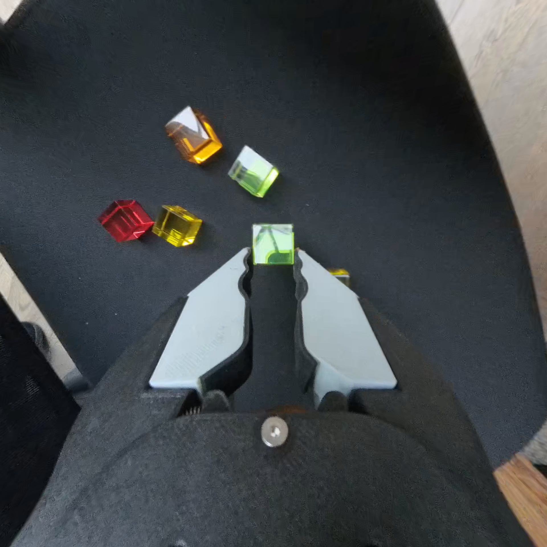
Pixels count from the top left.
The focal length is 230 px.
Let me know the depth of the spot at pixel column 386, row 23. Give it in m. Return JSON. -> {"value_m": 0.16}
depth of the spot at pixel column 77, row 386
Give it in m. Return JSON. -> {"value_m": 0.31}
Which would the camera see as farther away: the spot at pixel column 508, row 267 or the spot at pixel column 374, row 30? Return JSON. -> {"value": "spot at pixel column 508, row 267"}
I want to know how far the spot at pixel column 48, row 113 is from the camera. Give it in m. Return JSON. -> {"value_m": 0.18}
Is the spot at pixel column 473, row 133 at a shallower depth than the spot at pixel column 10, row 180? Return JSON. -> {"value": true}
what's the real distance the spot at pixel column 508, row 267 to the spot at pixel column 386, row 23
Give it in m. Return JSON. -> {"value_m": 0.20}
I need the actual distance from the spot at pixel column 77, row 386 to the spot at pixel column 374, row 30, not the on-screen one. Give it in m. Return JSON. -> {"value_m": 0.49}
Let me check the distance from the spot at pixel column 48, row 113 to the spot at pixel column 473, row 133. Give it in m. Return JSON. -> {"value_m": 0.33}
